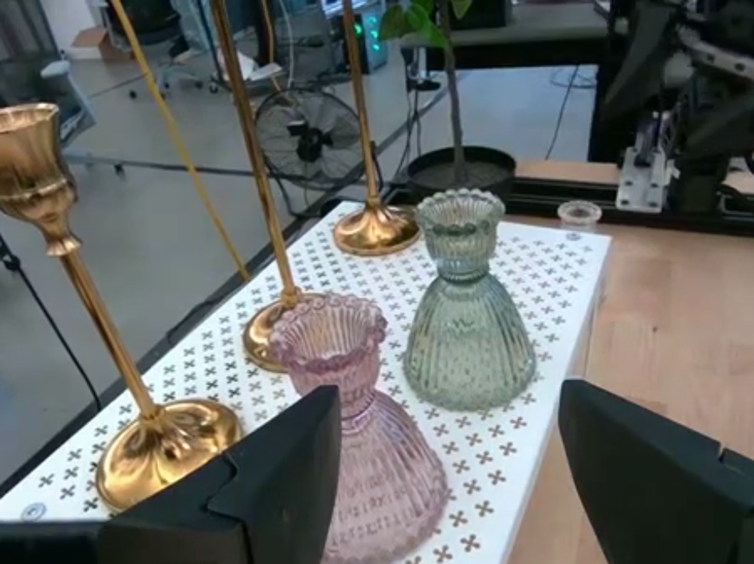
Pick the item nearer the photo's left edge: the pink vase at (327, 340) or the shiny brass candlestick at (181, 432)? The shiny brass candlestick
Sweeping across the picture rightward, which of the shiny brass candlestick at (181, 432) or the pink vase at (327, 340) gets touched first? The shiny brass candlestick
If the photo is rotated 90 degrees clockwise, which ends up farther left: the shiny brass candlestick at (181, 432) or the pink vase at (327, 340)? The shiny brass candlestick
